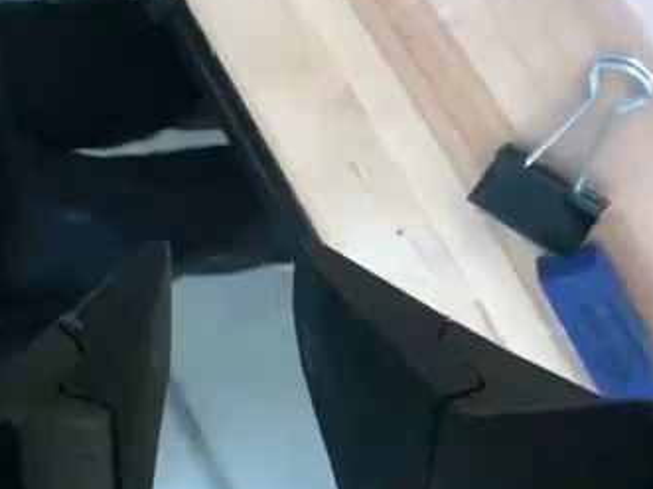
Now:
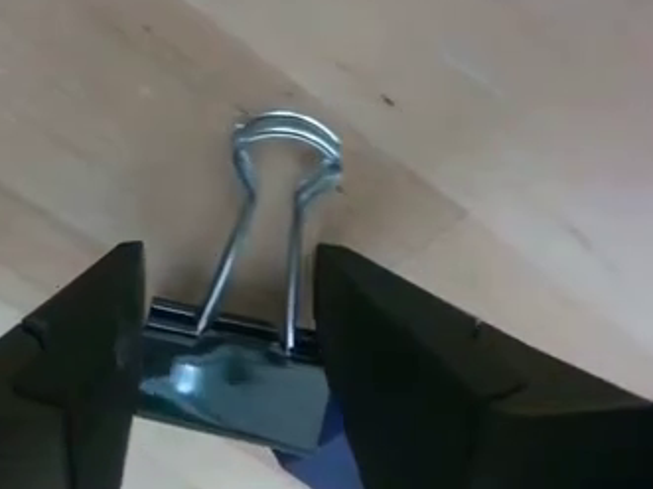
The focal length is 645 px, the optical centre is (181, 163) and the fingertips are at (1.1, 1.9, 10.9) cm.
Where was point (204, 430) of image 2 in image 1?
[513, 229]
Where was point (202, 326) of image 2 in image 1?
[527, 165]
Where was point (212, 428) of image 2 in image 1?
[517, 229]
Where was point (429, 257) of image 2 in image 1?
out of view
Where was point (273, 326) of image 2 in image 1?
[568, 179]
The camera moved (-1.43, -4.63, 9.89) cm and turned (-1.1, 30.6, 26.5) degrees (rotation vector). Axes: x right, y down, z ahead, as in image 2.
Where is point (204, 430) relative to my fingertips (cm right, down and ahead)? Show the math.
In image 1: (513, 229)
Lens distortion: small
Corrected for the turn = (513, 229) rotated by (1.1, -30.6, -26.5) degrees = (146, 147)
Parallax in y = 147 - 430 = -283 px
Pixels from centre = 147 - 163 = -16 px
Depth = (focal length · move down - pixels from centre · move ahead) / parallax = (645 · (-4.63) - (-16) · 9.89) / (-283) = (-2986.35 - (-158.24)) / (-283) = -2828.11 / (-283) = 10.0 cm
Right of the camera = (x - centre x) · depth / focal length = (204 - 181) · 10.0 / 645 = 0.4 cm
Down from the camera = (y - centre y) · depth / focal length = (430 - 163) · 10.0 / 645 = 4.1 cm
From the fingertips = (right, down, depth) - fingertips = (0.4, 4.1, 10.0) - (1.1, 1.9, 10.9) = (-0.7, 2.2, -0.9) cm
If I closed now, would that point be between the fingertips? no
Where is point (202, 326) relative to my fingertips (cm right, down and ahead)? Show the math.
In image 1: (527, 165)
Lens distortion: small
Corrected for the turn = (527, 165) rotated by (1.1, -30.6, -26.5) degrees = (132, 90)
Parallax in y = 90 - 326 = -236 px
Pixels from centre = 90 - 163 = -73 px
Depth = (focal length · move down - pixels from centre · move ahead) / parallax = (645 · (-4.63) - (-73) · 9.89) / (-236) = (-2986.35 - (-721.97)) / (-236) = -2264.38 / (-236) = 9.6 cm
Right of the camera = (x - centre x) · depth / focal length = (202 - 181) · 9.6 / 645 = 0.3 cm
Down from the camera = (y - centre y) · depth / focal length = (326 - 163) · 9.6 / 645 = 2.4 cm
From the fingertips = (right, down, depth) - fingertips = (0.3, 2.4, 9.6) - (1.1, 1.9, 10.9) = (-0.8, 0.5, -1.3) cm
If I closed now, would that point be between the fingertips? yes
